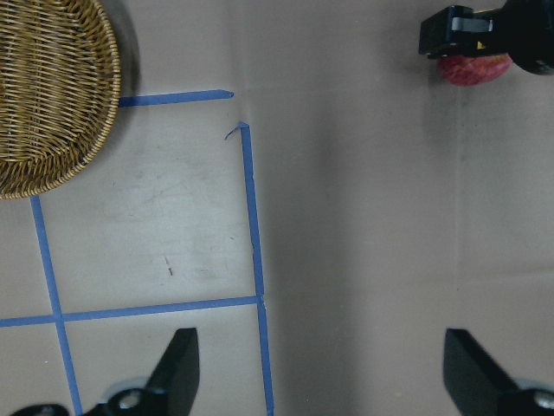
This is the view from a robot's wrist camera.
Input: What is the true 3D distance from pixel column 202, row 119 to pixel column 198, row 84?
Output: Straight line: 3.6 cm.
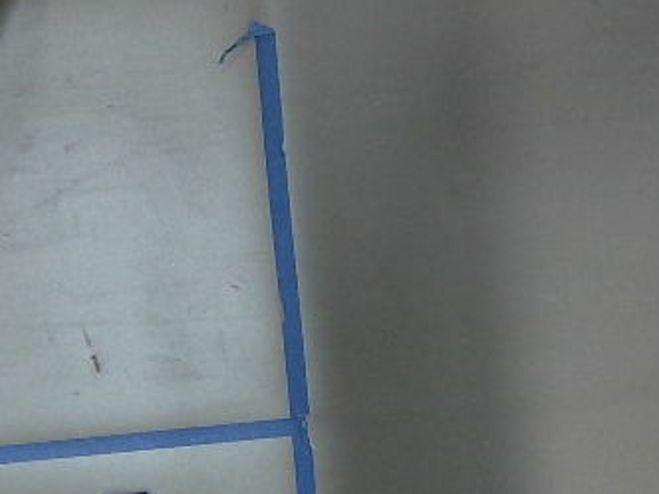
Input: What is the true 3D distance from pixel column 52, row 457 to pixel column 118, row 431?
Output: Straight line: 3.8 cm.
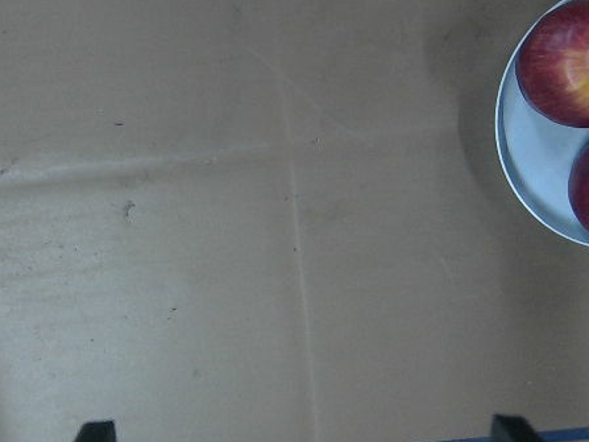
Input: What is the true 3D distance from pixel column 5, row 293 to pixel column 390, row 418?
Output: Straight line: 30.7 cm.
